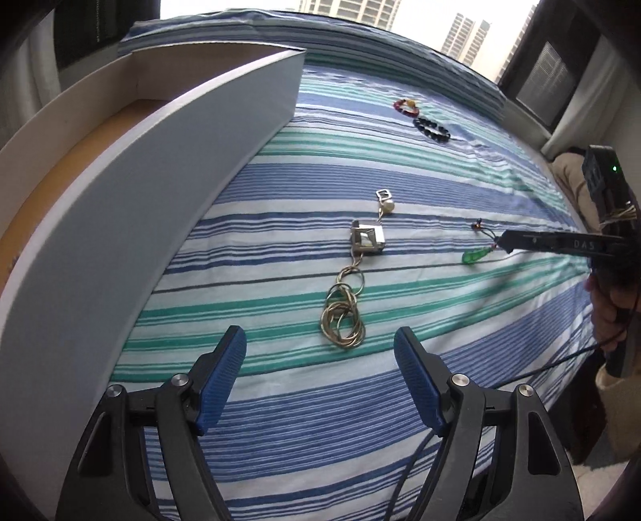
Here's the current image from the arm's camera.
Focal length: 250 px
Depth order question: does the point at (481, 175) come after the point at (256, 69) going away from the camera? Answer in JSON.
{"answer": true}
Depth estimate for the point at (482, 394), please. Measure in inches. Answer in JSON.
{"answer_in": 2.4}
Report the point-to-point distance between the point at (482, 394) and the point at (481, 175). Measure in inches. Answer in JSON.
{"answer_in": 15.5}
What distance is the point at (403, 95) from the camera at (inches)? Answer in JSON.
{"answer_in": 17.3}
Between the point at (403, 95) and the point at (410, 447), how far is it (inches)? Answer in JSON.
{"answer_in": 24.0}
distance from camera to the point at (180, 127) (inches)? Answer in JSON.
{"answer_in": 4.2}
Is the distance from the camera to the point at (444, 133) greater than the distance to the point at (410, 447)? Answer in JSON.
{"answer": true}
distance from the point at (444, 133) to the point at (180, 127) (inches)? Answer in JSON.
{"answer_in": 17.2}
